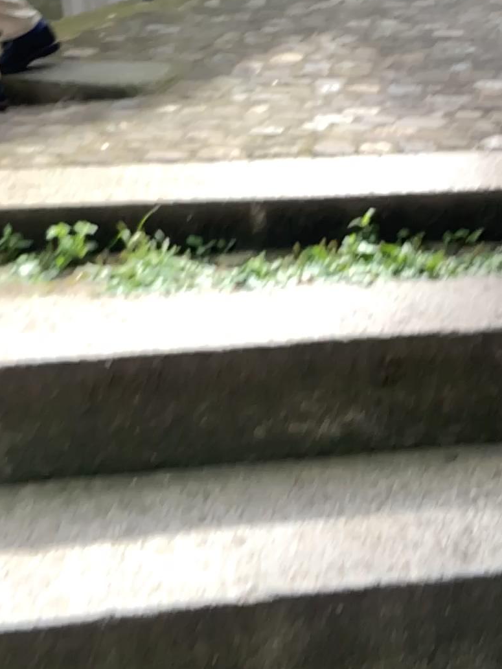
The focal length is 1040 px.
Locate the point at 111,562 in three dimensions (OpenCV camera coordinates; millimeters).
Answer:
(-152, 246, 1152)

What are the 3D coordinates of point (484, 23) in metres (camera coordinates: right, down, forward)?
(0.74, -0.99, 3.25)

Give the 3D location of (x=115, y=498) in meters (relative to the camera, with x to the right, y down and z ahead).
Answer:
(-0.16, 0.20, 1.29)

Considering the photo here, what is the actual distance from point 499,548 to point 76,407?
56 cm

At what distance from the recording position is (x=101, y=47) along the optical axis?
3621 millimetres

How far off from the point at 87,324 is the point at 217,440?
236 millimetres

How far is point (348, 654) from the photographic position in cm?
113

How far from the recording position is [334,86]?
8.65ft

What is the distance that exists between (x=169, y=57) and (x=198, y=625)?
2.46 m

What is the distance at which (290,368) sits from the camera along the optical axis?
55.1 inches

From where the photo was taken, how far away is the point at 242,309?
1.44m

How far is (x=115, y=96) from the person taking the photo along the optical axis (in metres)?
2.82

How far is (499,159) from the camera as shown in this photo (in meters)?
1.93

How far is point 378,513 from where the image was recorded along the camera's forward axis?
1.22 metres

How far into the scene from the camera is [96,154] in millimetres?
2089
